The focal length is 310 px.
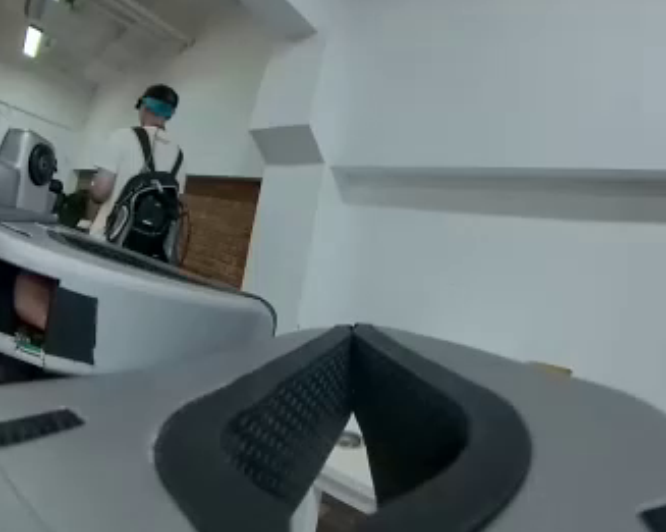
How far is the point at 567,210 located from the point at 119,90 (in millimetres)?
5892

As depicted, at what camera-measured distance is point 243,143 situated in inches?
74.79

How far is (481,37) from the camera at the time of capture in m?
0.984

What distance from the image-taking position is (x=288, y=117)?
1335 mm

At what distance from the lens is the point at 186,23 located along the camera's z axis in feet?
8.767

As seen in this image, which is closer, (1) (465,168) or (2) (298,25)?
(1) (465,168)

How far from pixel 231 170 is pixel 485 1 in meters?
1.805

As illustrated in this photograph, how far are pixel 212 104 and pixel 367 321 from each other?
2047mm

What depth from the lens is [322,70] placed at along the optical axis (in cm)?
124.6

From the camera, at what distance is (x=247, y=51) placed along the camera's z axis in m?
2.022

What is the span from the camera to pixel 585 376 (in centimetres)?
94.8

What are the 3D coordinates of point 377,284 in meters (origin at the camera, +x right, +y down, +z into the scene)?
(0.205, 0.088, 1.441)

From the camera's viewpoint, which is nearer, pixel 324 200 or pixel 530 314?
pixel 530 314

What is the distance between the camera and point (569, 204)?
38.36 inches

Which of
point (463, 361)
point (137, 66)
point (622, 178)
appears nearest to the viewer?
point (463, 361)

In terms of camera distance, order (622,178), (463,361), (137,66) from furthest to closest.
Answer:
1. (137,66)
2. (622,178)
3. (463,361)

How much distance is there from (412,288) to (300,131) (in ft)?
2.874

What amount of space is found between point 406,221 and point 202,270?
5.264 ft

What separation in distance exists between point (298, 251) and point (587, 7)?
170.5cm

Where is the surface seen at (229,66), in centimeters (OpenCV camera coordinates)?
(-91.3, -160.7, 213.4)

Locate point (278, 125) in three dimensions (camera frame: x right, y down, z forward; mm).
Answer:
(-279, -667, 1369)

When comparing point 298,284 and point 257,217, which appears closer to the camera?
point 298,284

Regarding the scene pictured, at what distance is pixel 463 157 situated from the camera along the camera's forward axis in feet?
3.477
